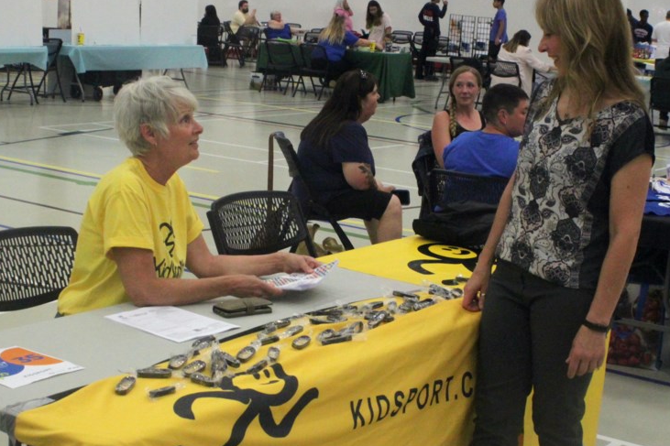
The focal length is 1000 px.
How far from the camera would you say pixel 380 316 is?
237 centimetres

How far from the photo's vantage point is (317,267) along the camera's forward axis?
276 cm

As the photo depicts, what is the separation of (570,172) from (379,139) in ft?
27.5

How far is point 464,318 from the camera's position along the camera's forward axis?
2.48 meters

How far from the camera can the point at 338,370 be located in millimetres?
2071

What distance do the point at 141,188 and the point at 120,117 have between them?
20 centimetres

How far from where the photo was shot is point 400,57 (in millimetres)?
14200

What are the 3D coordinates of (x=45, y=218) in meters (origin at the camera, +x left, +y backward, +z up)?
(1.78, -6.22, 0.03)

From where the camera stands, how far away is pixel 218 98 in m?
13.7

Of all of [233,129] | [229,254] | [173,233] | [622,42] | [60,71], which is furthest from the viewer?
[60,71]

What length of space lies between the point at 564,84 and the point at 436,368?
2.36 feet

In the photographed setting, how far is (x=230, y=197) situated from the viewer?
3384 millimetres

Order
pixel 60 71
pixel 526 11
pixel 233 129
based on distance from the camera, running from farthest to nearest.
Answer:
pixel 526 11 > pixel 60 71 > pixel 233 129

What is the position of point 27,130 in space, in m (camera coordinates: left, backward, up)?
(2.99, -9.85, 0.90)

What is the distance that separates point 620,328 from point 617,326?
14mm

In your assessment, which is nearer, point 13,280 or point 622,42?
point 622,42

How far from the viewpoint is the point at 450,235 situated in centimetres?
348

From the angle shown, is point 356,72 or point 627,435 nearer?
point 627,435

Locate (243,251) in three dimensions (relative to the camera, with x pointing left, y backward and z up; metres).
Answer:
(0.31, -3.45, -0.10)

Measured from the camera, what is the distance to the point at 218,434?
1.82 meters

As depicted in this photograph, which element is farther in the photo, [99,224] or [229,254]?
[229,254]

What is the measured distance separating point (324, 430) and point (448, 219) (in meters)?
1.60

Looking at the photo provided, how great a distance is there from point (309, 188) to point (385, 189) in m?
0.40
